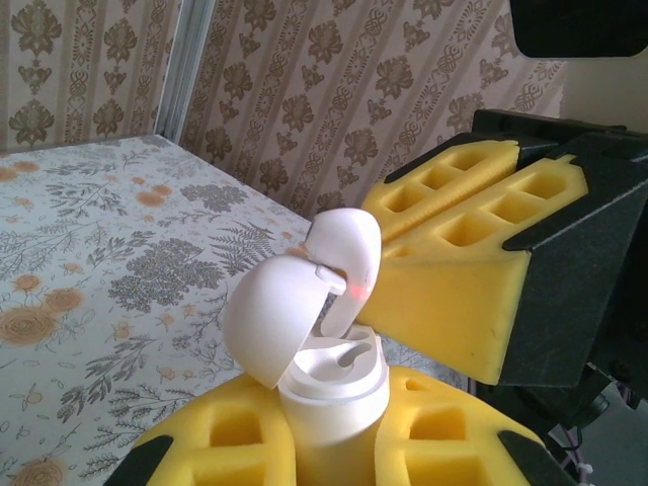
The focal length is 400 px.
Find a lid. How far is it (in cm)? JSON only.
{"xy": [275, 304], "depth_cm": 6.8}
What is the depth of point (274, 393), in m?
0.074
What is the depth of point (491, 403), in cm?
47.3
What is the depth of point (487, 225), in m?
0.089
